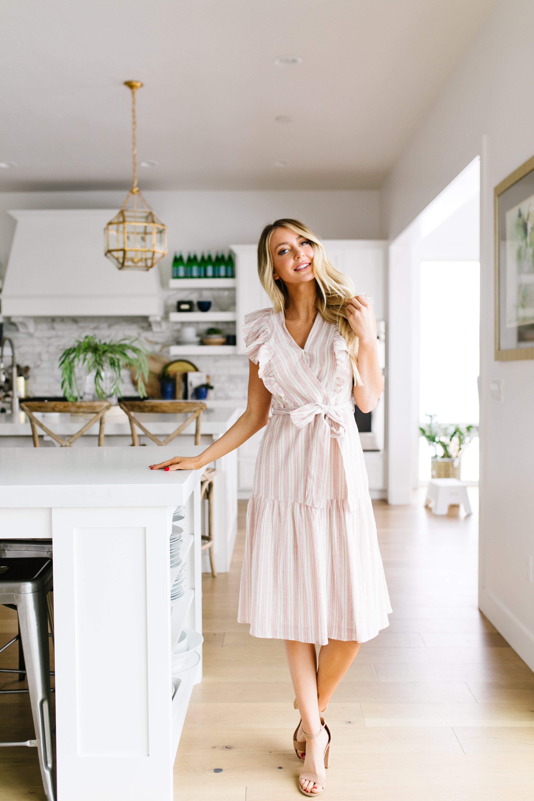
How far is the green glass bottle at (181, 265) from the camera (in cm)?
572.7
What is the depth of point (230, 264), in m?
5.72
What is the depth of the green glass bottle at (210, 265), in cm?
573.8
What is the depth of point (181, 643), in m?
1.97
